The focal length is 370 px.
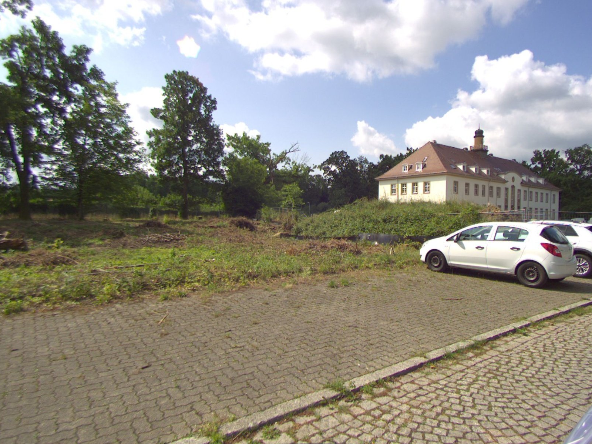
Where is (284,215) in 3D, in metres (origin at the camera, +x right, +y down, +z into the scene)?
(-1.30, -0.68, 42.33)

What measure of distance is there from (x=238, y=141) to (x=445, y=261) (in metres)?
68.3

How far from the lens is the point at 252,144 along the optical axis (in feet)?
241

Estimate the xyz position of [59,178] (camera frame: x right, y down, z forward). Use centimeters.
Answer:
(-2426, -428, 3896)

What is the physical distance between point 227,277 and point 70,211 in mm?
46810

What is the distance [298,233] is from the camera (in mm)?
30376

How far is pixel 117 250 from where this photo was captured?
1672cm

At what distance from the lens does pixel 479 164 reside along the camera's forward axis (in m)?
70.1

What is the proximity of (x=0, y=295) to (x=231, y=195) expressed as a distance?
51527 mm

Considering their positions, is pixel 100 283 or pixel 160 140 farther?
pixel 160 140

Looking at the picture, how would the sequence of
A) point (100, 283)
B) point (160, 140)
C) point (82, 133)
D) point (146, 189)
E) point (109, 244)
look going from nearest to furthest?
point (100, 283), point (109, 244), point (82, 133), point (160, 140), point (146, 189)

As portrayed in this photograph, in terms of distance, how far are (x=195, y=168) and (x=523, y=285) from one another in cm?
5635

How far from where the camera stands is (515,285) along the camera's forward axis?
329 inches

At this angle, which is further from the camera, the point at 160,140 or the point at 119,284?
the point at 160,140

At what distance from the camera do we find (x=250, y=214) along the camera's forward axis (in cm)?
5945

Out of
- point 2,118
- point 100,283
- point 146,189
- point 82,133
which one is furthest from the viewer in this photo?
point 146,189

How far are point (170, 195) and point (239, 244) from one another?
1861 inches

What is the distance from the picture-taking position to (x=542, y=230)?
328 inches

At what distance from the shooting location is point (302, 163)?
7168cm

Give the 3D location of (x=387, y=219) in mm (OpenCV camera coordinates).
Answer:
(5941, -115, 23433)

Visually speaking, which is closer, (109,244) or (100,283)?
(100,283)

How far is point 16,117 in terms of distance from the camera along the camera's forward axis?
3775cm

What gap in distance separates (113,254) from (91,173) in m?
26.9
